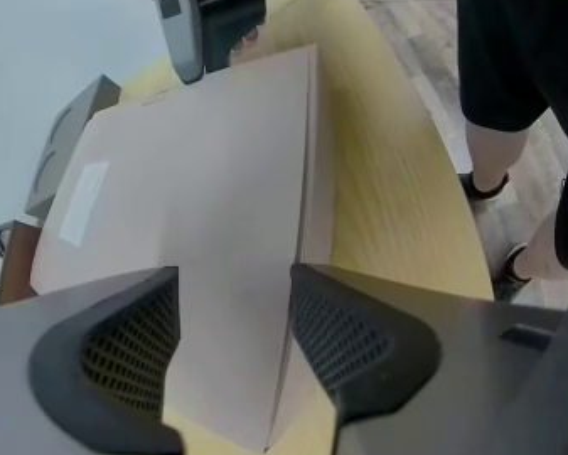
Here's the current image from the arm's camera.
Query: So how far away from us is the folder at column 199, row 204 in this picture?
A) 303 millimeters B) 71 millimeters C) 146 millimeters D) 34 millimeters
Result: C
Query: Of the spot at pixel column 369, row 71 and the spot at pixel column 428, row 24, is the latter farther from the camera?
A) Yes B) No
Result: A
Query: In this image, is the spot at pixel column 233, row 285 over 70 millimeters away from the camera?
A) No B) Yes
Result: B
